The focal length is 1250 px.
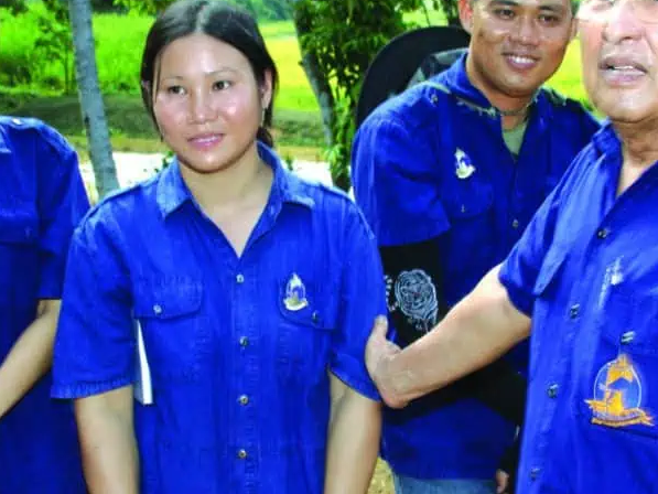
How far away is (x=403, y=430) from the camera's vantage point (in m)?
3.30

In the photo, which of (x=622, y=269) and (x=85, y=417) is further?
(x=85, y=417)

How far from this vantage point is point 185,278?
2628 mm

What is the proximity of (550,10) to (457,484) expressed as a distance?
1274 millimetres

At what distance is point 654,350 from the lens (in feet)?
6.50

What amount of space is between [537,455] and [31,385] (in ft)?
4.34

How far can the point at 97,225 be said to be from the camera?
2667mm

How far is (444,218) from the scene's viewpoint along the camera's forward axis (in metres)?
3.19

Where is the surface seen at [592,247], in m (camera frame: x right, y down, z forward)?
(0.46, 0.00, 2.19)

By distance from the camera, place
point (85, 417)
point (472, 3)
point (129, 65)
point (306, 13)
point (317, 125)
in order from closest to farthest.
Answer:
point (85, 417)
point (472, 3)
point (306, 13)
point (317, 125)
point (129, 65)

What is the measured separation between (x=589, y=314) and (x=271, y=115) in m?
1.10

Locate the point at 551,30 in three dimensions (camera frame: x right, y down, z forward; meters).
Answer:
(0.59, -0.57, 3.32)

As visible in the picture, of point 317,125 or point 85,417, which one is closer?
point 85,417

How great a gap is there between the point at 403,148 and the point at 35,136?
928 millimetres

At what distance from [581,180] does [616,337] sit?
0.45m

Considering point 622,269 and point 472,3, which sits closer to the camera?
point 622,269

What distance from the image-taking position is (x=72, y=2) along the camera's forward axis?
7761 mm

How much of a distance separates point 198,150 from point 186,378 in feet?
1.58

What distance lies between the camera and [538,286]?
2.33 m

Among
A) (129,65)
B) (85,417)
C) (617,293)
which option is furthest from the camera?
(129,65)

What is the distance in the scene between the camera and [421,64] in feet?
11.9

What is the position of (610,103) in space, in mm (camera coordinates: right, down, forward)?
(483, -247, 2154)

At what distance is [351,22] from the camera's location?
8164 mm
